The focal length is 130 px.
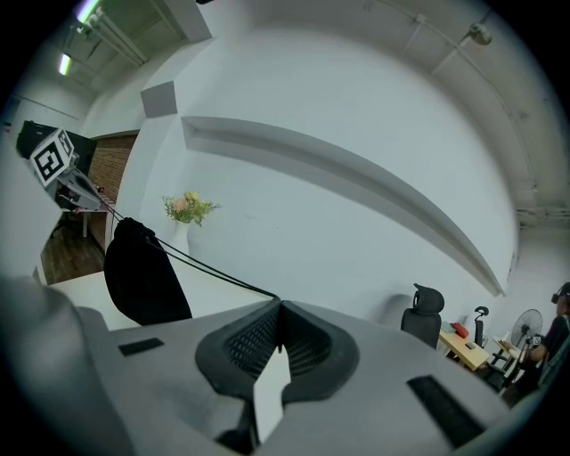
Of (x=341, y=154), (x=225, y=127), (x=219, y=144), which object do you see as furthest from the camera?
(x=219, y=144)

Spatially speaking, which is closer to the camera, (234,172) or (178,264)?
(178,264)

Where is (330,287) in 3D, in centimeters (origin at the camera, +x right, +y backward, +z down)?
(25.5, -70.2, 31.5)

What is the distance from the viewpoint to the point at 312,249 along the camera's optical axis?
0.692 metres

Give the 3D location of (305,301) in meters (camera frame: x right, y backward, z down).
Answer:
(0.113, -0.716, 0.403)

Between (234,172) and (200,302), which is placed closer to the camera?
(200,302)

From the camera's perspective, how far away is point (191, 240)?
28.66 inches

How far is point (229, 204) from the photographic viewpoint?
69.8 cm

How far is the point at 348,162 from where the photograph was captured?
1.927 feet

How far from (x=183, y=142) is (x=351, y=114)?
3.180 ft

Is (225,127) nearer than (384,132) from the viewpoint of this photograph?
No

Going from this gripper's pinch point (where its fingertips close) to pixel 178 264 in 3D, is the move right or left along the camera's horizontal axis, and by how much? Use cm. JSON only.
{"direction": "left", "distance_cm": 41.6}

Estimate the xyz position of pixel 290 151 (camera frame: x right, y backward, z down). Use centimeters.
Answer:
(2.9, -65.8, -42.4)

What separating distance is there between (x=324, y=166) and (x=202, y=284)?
0.784 metres

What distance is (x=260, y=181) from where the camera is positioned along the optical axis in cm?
67.9

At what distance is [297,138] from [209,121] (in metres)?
0.503

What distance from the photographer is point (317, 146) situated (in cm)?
56.0

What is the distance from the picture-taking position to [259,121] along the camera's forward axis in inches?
19.93

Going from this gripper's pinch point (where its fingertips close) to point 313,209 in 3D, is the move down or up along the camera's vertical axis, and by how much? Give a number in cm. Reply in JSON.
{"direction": "up", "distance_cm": 16.3}

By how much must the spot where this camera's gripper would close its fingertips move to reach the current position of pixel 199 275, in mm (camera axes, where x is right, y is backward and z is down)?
(-354, -386, 133)

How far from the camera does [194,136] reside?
2.219ft

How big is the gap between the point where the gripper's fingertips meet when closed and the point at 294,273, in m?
0.628

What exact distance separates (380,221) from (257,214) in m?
0.678

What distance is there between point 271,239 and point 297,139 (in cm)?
51.0

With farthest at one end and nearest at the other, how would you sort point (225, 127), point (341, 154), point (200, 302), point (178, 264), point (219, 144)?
point (219, 144) > point (225, 127) > point (341, 154) > point (178, 264) > point (200, 302)

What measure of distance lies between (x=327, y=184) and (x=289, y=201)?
21.9 centimetres

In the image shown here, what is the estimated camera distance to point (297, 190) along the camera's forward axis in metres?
0.673
